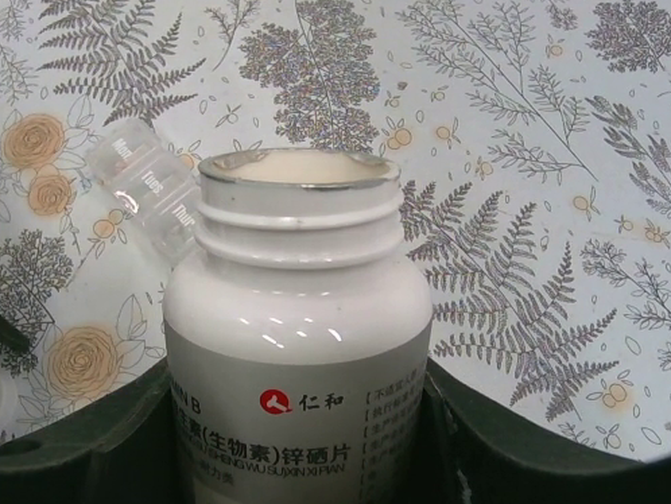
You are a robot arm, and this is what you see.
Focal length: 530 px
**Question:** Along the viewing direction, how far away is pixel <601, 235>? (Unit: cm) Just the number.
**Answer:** 30.2

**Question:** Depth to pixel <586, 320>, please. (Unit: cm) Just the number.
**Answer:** 28.4

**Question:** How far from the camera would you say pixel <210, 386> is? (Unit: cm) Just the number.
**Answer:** 8.3

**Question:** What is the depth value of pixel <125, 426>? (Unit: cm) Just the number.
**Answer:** 8.2

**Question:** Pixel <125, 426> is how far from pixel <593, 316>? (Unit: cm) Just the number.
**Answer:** 26.5

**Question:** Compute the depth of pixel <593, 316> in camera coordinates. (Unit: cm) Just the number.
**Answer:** 28.5

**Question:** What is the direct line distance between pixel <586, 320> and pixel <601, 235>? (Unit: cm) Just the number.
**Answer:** 5.1

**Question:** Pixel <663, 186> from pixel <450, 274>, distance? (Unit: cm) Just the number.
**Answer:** 13.6

